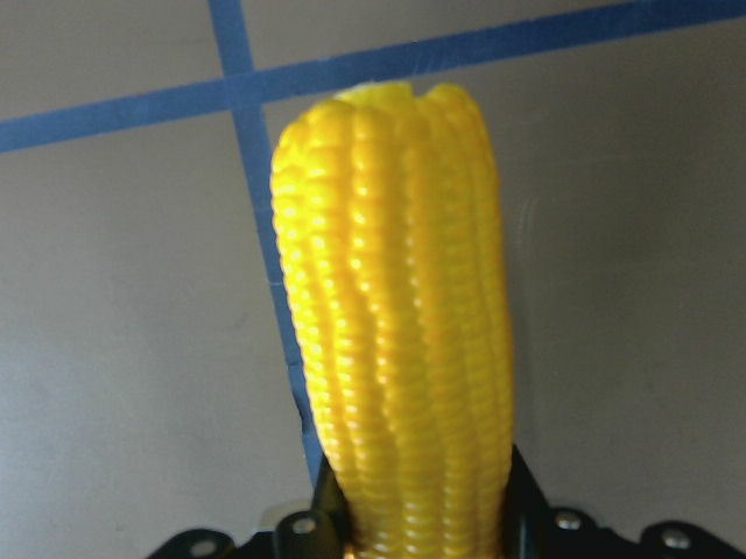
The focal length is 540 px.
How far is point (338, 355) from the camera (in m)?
0.11
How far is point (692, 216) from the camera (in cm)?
16.8
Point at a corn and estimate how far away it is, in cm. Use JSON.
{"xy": [387, 206], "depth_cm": 10.0}
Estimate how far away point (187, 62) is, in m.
0.17
